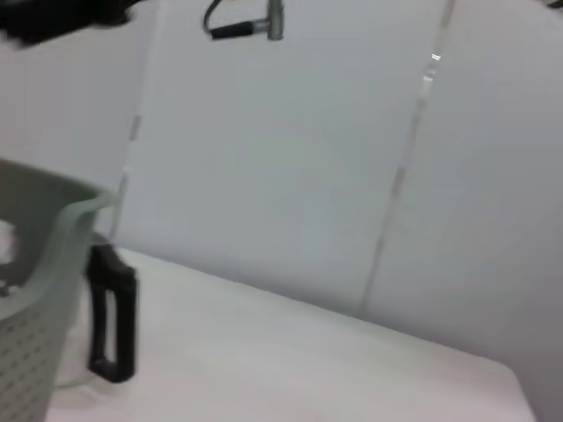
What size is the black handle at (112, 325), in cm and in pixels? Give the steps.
Actual size ≈ 10.9 cm
Opposite edges: (112, 245), (112, 382)
Size in the image = 382 − 245 = 137 px
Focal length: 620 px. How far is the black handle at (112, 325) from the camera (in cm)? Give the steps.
Depth = focal length × actual size ÷ size in the image = 620 × 10.9 ÷ 137 = 49.3 cm
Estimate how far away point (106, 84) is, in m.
0.839
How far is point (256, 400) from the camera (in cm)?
56.4
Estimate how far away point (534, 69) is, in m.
0.827
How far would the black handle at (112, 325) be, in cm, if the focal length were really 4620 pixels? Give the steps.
Depth = focal length × actual size ÷ size in the image = 4620 × 10.9 ÷ 137 = 367.6 cm
